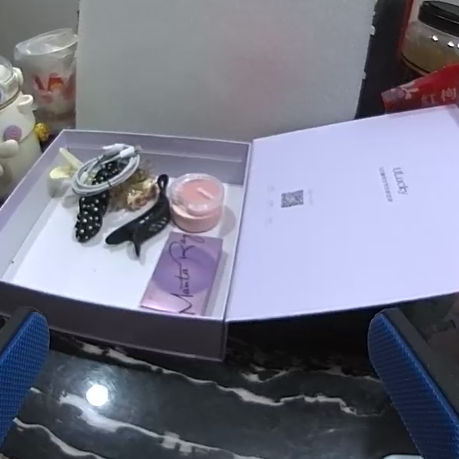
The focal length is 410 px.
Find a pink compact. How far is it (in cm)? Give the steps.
Pixel: (197, 197)
Edge pixels: (170, 203), (223, 203)
Size in the image = 223 − 170 = 53 px
True size ≈ 5.2 cm
Depth = focal length × true size / size in the image = 410 × 5.2 / 53 = 40.2 cm
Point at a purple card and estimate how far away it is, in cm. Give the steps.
Pixel: (185, 271)
Edge pixels: (156, 265), (214, 283)
Size in the image = √((214 − 156)² + (283 − 265)²) = 61 px
True size ≈ 5.2 cm
Depth = focal length × true size / size in the image = 410 × 5.2 / 61 = 35.0 cm
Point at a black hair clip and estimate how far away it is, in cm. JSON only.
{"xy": [149, 223], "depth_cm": 37.7}
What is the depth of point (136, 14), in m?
0.426
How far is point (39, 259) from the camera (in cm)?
36.6
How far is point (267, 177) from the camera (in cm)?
36.0
